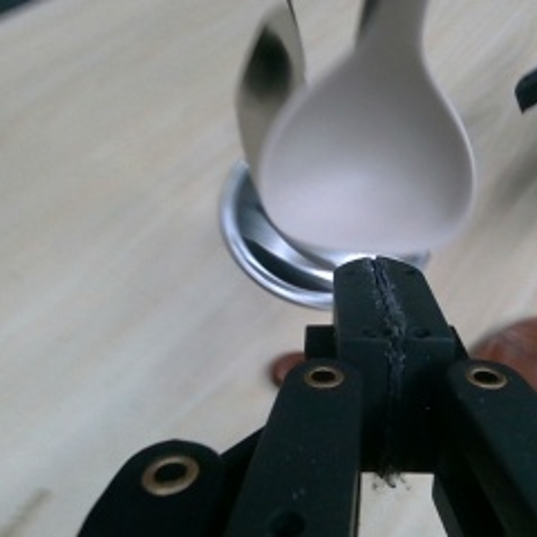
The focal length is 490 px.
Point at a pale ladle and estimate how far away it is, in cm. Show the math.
Pixel: (365, 162)
Edges: (259, 168), (452, 111)
Size in pixels = √((452 - 259)² + (168 - 111)²) = 201 px
True size ≈ 7.9 cm
Distance from the camera = focal length · true size / size in pixels = 490 · 7.9 / 201 = 19.3 cm
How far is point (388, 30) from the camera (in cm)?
16.3
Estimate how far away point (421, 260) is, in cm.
32.8
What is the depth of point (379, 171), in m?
0.206
